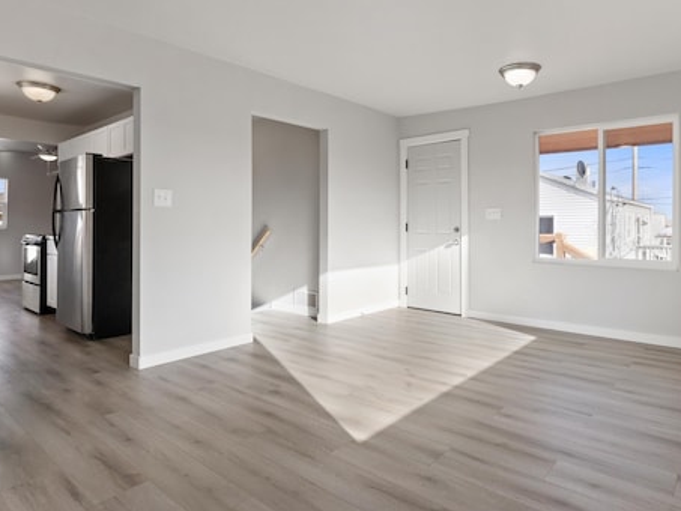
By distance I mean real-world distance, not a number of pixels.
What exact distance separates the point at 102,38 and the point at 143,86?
0.39 m

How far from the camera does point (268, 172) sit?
6150 millimetres

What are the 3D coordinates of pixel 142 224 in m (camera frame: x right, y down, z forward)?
(-1.48, -0.24, 3.63)

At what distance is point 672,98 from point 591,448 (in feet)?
11.2

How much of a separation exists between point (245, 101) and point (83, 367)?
2538mm

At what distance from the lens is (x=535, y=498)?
74.2 inches

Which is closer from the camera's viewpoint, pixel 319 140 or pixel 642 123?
pixel 642 123

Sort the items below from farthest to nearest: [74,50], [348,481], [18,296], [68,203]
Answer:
[18,296] → [68,203] → [74,50] → [348,481]

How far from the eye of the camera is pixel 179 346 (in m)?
3.91

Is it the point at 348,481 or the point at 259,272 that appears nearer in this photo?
the point at 348,481

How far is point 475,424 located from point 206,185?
2794 millimetres

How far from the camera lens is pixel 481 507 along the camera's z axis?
1.84 metres

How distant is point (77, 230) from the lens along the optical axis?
4718 mm

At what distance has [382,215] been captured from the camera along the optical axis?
5849 millimetres

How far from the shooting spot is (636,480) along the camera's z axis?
198 centimetres

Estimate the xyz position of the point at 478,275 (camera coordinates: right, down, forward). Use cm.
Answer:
(162, 23, 540)

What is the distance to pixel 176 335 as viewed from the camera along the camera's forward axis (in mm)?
3894

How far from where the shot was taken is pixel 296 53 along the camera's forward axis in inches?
149

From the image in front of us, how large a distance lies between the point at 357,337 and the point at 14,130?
5.52 metres

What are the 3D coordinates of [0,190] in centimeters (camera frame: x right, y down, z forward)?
(-646, -127, 937)

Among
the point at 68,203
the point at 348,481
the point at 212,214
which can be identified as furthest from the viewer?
the point at 68,203

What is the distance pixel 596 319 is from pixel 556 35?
2750mm

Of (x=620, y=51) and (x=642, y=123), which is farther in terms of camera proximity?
(x=642, y=123)
